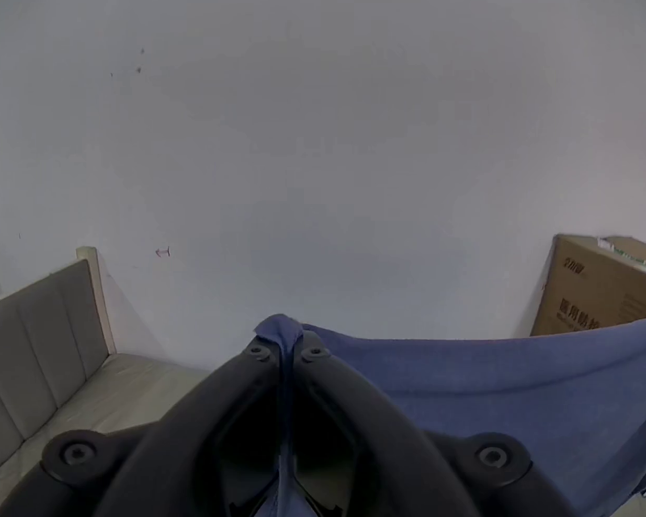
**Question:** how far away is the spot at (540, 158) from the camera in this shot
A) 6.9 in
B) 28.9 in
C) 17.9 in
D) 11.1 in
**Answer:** B

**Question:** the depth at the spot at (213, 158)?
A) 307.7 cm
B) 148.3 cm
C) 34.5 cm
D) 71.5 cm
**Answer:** D

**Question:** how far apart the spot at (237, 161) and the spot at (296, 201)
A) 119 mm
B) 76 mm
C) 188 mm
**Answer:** C

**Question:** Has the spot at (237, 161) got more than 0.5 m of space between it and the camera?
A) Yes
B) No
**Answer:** A

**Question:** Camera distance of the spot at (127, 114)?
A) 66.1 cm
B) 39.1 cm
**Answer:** A

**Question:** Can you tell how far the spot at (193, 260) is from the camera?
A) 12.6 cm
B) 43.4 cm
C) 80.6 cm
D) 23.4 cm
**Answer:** C

